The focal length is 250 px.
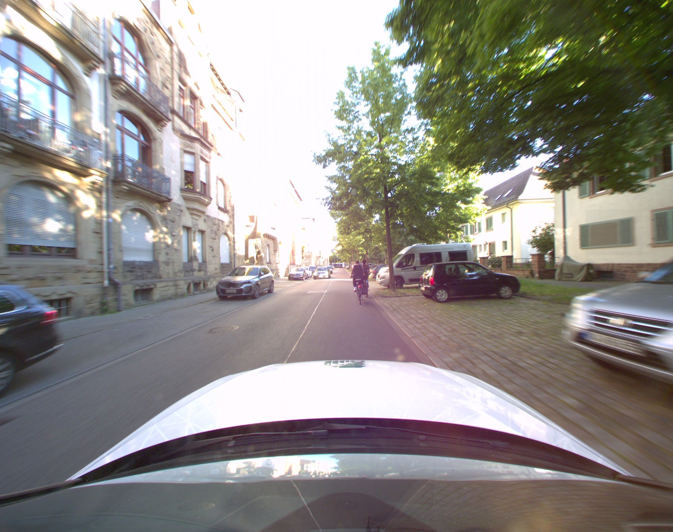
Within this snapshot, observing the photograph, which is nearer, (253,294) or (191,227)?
(253,294)

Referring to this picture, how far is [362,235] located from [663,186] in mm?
17300

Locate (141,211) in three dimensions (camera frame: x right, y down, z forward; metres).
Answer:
(-8.36, -2.20, 10.54)

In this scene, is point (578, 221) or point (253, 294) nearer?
point (253, 294)

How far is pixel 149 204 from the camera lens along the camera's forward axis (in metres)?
10.8

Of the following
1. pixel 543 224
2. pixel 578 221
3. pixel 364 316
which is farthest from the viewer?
pixel 543 224

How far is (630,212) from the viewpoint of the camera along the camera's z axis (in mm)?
11707

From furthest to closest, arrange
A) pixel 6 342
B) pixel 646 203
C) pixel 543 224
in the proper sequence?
pixel 543 224
pixel 646 203
pixel 6 342

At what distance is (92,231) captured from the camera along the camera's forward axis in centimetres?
820

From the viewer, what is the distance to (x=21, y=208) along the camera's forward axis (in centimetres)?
657

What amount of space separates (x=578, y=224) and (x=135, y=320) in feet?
69.2

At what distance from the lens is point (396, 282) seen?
1401 cm

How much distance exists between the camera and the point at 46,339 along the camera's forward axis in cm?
364

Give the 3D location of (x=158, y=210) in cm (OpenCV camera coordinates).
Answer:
(-815, -240, 1121)

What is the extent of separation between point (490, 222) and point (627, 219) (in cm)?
1544

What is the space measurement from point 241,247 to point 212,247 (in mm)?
4452

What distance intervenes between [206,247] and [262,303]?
7.17 metres

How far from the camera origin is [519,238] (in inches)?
889

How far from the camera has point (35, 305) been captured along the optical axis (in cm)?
364

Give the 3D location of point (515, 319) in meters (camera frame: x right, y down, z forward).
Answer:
(4.12, 1.28, 5.97)

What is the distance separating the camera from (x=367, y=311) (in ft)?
26.4

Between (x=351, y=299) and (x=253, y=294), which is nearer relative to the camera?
(x=351, y=299)

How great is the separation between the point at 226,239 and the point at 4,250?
12.3 meters
